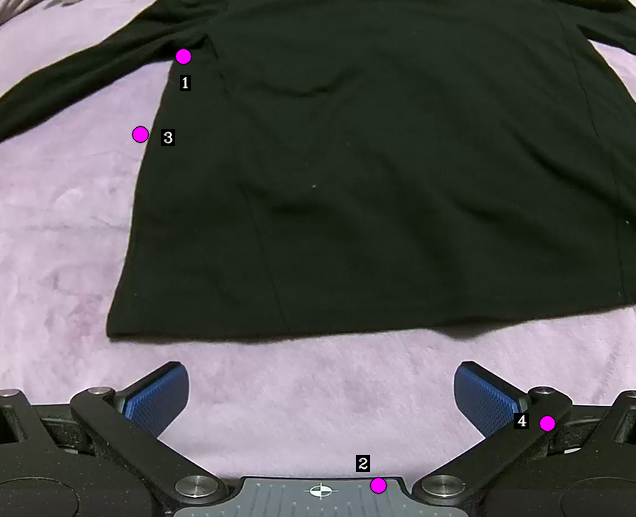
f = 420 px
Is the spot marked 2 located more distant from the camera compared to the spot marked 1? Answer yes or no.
no
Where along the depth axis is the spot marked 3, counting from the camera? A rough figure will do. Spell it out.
thirty-four centimetres
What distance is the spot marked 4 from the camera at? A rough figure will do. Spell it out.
seven centimetres
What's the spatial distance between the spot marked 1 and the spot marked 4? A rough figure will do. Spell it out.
forty-four centimetres
